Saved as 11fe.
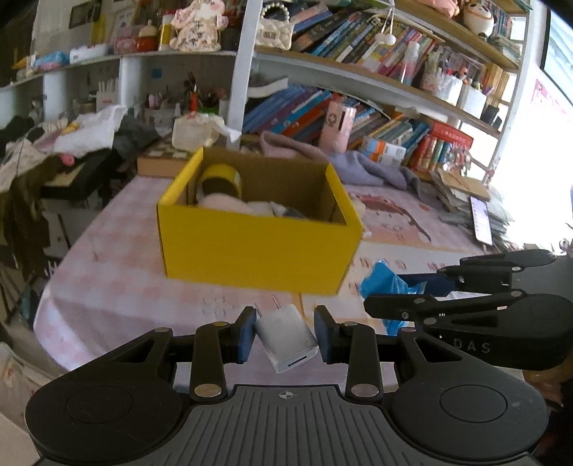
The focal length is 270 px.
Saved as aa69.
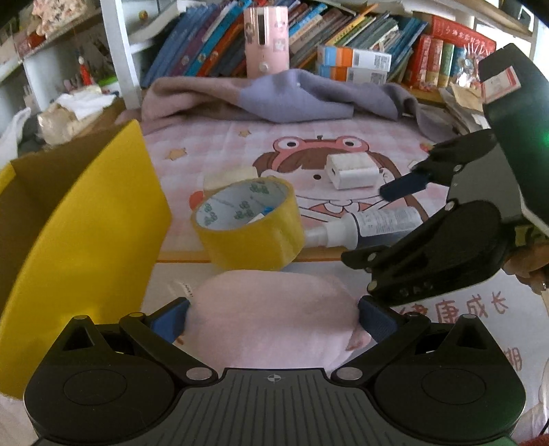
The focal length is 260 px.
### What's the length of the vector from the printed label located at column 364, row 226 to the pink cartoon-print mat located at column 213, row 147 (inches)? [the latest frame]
9.9 inches.

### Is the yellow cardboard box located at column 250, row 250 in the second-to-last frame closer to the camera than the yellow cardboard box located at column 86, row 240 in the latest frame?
No.

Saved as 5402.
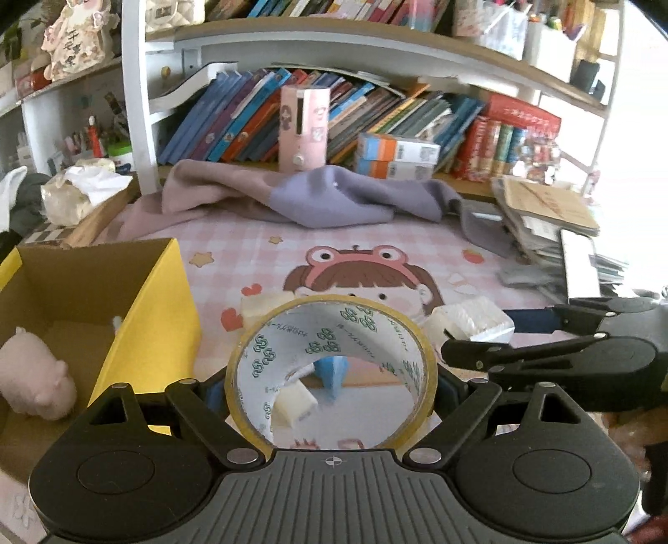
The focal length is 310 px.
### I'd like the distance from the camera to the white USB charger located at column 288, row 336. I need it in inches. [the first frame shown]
5.0 inches.

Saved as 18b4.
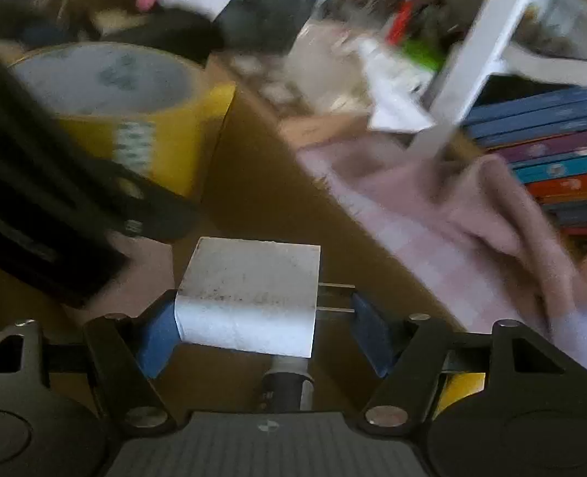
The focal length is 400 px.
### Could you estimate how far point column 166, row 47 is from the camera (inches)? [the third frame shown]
15.5 inches.

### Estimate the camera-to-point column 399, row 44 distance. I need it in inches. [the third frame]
17.3 inches.

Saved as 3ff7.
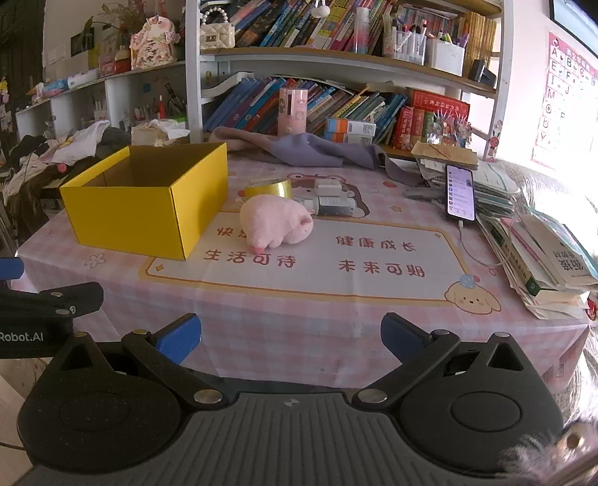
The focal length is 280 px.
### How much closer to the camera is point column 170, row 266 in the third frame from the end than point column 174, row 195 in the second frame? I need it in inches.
2.5 inches.

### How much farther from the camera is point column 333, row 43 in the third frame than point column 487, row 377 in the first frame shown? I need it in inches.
18.9 inches.

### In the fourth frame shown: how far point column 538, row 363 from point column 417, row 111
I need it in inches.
14.2 inches.

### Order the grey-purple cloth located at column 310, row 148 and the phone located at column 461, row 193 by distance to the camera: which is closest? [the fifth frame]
The phone.

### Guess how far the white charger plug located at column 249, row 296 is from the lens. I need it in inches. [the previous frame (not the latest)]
4.9 inches.

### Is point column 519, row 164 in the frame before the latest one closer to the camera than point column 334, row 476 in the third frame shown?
No.

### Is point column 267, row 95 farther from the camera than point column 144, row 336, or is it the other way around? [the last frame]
Point column 267, row 95.

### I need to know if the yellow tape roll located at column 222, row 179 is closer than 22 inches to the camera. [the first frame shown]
Yes.

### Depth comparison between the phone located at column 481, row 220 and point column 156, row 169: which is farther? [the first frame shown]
The phone located at column 481, row 220.

